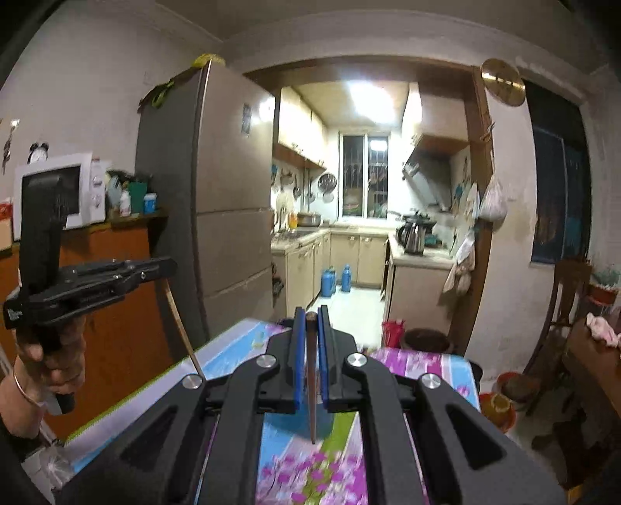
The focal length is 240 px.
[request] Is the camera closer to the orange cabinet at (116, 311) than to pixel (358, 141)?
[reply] yes
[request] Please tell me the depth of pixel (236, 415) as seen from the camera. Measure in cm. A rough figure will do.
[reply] Pixel (236, 415) lies at roughly 5 centimeters from the camera.
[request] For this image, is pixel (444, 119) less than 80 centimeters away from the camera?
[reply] no
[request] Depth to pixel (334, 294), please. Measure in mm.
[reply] The camera sees pixel (334, 294) at a depth of 3072 millimeters.
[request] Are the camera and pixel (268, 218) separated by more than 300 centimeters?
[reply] no
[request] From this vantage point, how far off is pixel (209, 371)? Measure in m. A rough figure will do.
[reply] Pixel (209, 371) is at a depth of 0.54 meters.
